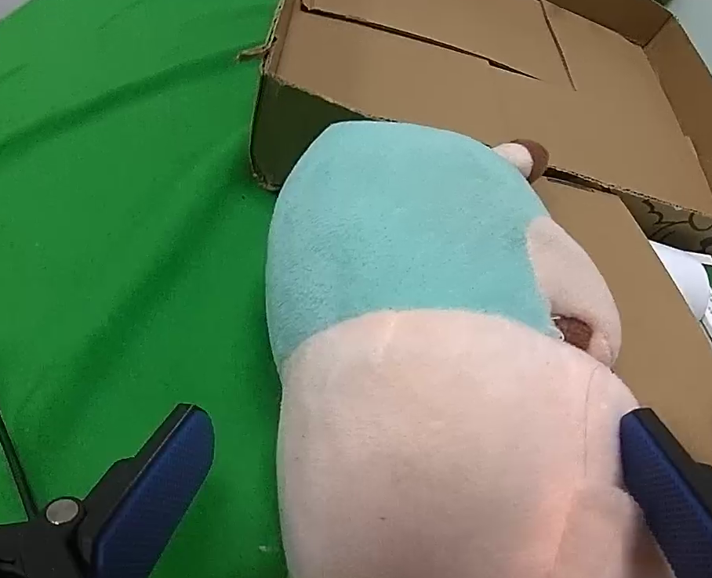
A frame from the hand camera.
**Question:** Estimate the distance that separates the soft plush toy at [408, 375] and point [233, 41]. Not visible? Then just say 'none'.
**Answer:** 374 mm

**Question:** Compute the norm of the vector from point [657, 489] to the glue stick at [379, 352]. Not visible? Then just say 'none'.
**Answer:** none

